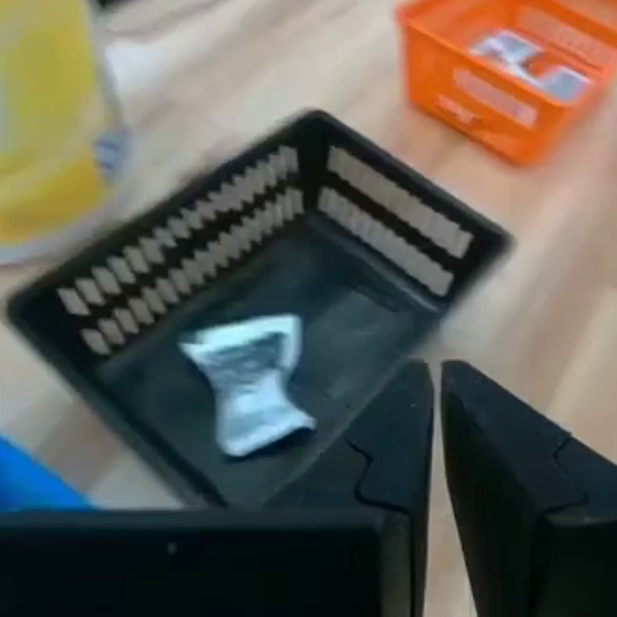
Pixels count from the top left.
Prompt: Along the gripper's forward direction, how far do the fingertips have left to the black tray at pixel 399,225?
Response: Around 17.6 cm

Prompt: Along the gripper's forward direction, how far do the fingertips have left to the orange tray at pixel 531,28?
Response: Around 38.4 cm

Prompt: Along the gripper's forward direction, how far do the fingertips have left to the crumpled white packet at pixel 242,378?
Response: Around 12.4 cm

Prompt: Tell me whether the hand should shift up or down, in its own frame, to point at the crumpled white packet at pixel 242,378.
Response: Down

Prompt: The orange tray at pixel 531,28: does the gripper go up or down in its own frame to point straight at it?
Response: Up

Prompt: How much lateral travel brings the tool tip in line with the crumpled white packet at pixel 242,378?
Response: Left by 6.9 cm

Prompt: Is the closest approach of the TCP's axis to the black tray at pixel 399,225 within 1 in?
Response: Yes

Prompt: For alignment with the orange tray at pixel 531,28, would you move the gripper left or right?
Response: Right

